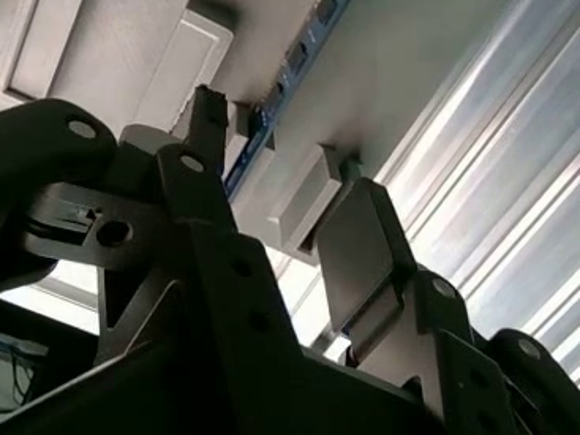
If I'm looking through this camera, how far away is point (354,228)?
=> The camera is 15.6cm from point (354,228).
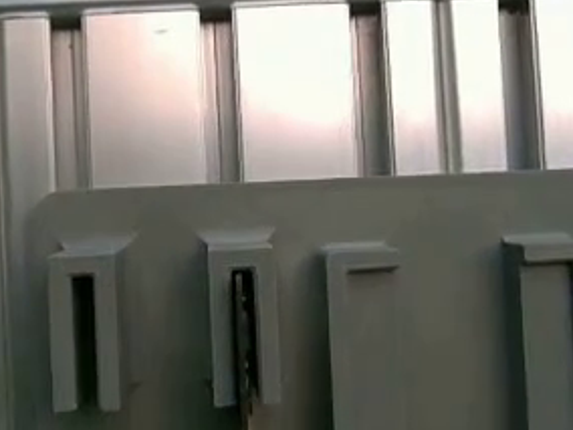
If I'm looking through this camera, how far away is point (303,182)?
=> The camera is 20.3cm from point (303,182).
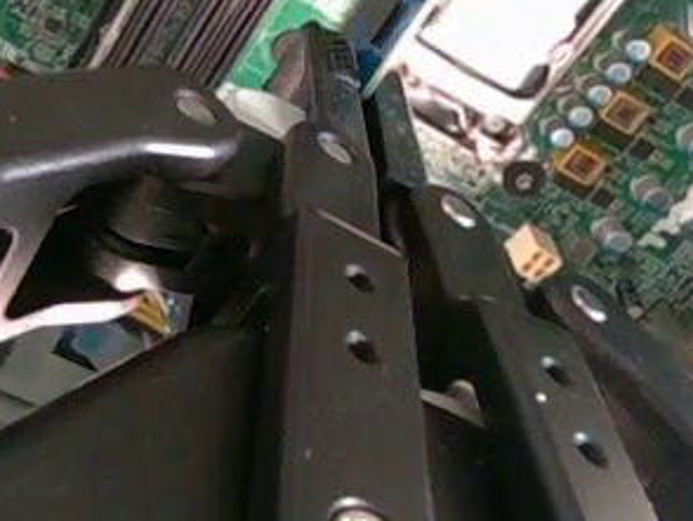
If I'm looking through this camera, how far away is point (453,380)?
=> The camera is 10.6cm from point (453,380).
